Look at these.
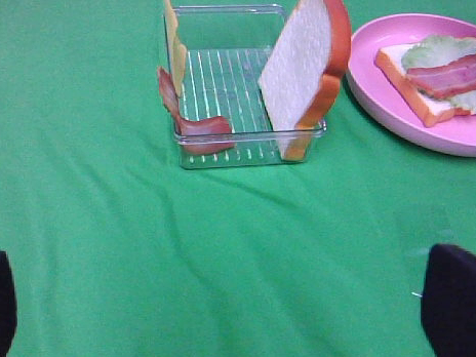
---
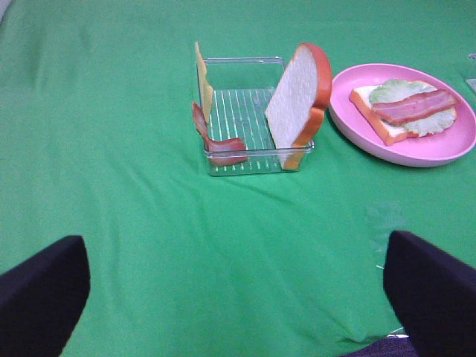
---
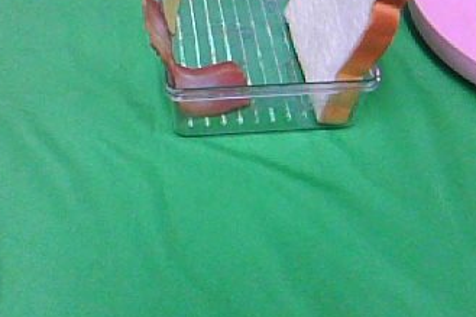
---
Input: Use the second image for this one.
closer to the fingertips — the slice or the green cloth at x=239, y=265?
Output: the green cloth
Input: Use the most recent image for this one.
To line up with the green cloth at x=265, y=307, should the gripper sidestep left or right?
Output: right
